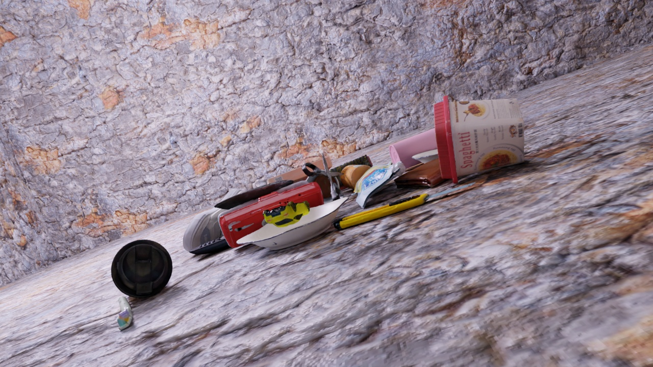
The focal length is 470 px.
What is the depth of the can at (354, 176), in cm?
107.9
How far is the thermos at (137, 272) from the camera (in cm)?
78.8
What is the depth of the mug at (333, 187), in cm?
110.5
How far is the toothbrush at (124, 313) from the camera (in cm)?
68.5
